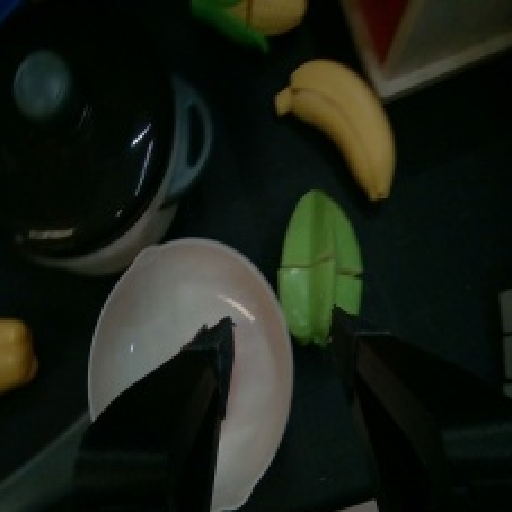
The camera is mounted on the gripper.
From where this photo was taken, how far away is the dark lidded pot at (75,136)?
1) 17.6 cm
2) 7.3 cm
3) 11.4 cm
1

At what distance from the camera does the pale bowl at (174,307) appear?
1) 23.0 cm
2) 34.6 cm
1

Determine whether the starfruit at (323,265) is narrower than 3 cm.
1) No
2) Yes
1

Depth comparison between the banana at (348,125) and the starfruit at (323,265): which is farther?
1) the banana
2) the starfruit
1

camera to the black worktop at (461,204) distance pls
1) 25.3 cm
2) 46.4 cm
1

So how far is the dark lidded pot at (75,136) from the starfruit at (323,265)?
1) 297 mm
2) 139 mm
2

